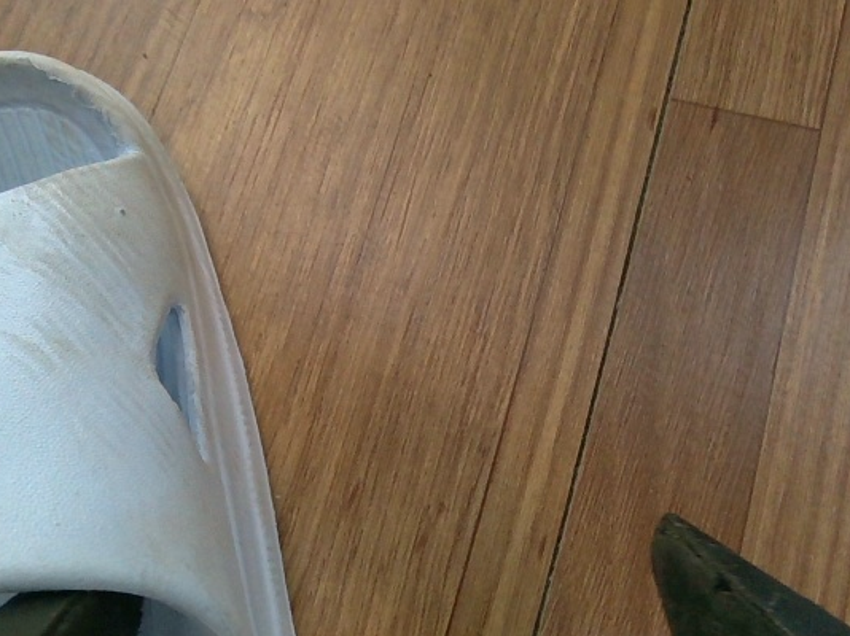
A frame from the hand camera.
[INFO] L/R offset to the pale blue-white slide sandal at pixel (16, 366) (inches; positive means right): -2.0
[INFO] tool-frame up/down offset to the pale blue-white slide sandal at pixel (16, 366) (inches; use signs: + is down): -1.2
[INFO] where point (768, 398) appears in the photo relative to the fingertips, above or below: above
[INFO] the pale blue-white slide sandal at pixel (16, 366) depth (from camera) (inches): 3.3
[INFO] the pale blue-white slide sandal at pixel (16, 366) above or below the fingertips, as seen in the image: above
